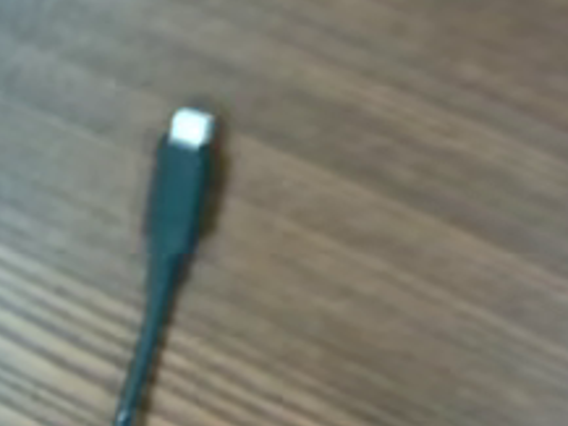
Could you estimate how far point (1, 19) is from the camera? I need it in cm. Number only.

17.9

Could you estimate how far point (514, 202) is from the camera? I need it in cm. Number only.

17.9

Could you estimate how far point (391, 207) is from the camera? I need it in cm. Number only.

18.1

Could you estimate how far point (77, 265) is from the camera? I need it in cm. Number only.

19.2

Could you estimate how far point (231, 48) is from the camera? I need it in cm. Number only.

17.6

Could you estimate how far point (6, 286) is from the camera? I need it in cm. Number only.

19.5

